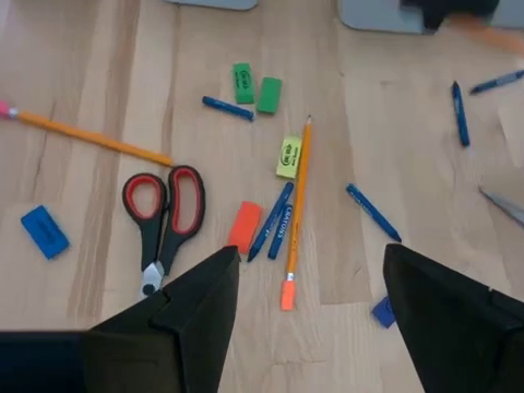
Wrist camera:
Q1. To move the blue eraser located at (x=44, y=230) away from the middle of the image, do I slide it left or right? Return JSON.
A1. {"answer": "left"}

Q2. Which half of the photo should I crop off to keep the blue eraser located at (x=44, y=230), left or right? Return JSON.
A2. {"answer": "right"}

